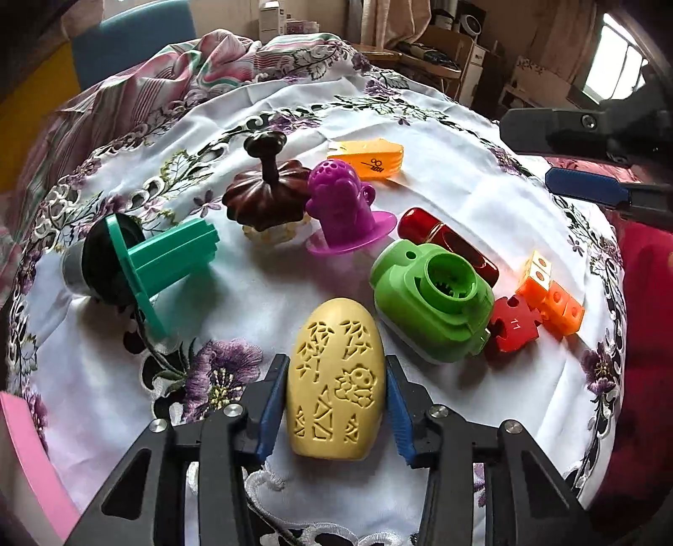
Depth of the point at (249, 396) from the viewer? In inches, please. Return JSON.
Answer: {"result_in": 3.3}
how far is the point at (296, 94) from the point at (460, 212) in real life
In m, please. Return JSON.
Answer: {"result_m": 0.271}
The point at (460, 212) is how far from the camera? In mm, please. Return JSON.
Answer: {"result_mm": 188}
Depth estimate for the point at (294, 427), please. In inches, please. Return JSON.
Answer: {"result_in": 3.7}
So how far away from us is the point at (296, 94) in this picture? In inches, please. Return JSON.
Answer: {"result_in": 10.7}
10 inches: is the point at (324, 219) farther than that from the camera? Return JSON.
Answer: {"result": false}
